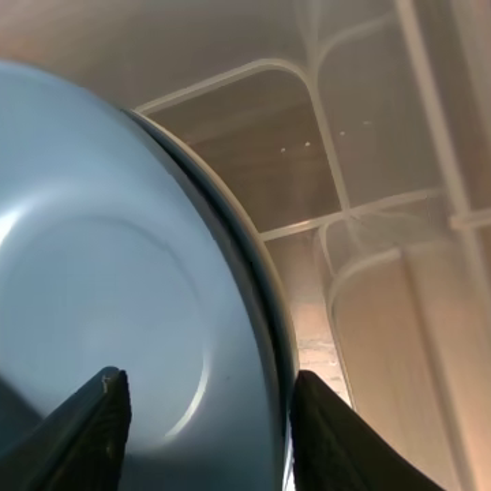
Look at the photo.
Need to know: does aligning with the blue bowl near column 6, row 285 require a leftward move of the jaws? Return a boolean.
true

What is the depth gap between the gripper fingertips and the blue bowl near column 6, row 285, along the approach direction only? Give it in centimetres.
7.0 cm

